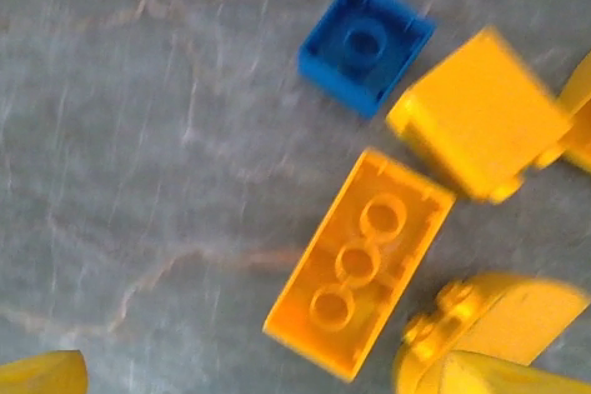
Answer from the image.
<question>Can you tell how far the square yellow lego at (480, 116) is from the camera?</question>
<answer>5.6 in.</answer>
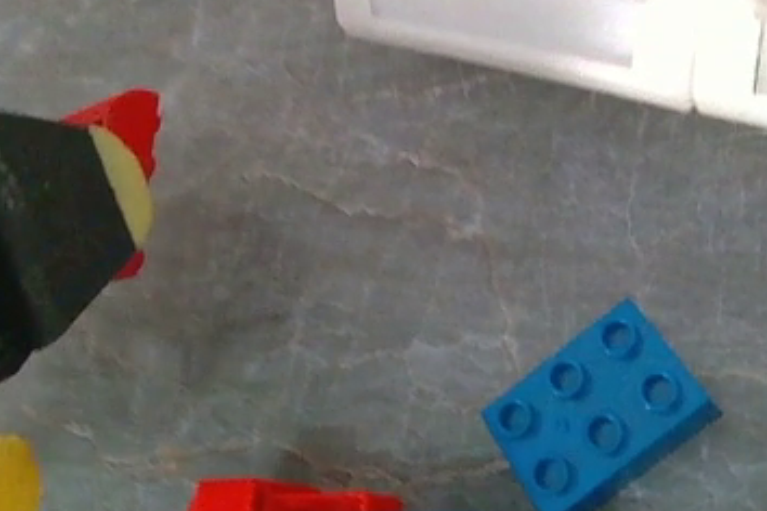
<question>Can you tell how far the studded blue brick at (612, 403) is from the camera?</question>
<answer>7.9 in.</answer>
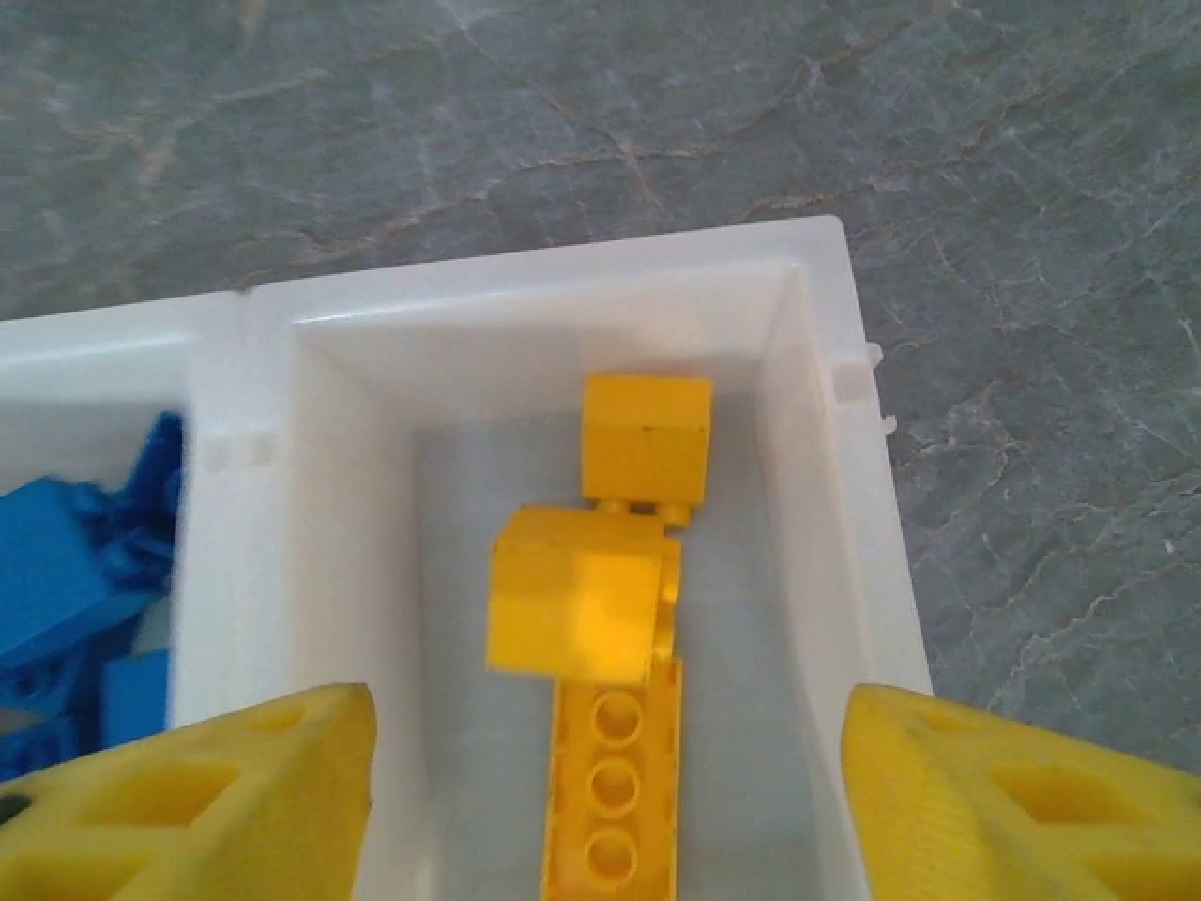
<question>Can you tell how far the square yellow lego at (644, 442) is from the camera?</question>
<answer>7.2 in.</answer>
